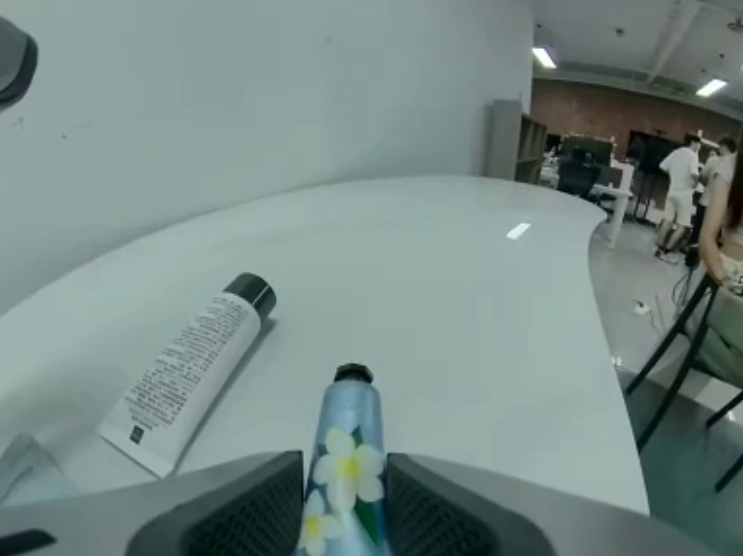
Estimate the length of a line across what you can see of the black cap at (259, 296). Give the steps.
Physical size ≈ 3.0 cm
Edge pixels: (236, 279), (273, 307)
Size in the image = √((273 − 236)² + (307 − 279)²) = 46 px
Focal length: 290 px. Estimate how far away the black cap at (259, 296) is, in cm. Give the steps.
Distance from the camera = focal length × physical size ÷ size in the image = 290 × 3.0 ÷ 46 = 18.9 cm
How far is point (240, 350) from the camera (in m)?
0.16
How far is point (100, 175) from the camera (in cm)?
32.7
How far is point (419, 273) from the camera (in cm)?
25.7
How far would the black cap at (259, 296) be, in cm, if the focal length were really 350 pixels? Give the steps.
Distance from the camera = focal length × physical size ÷ size in the image = 350 × 3.0 ÷ 46 = 22.8 cm
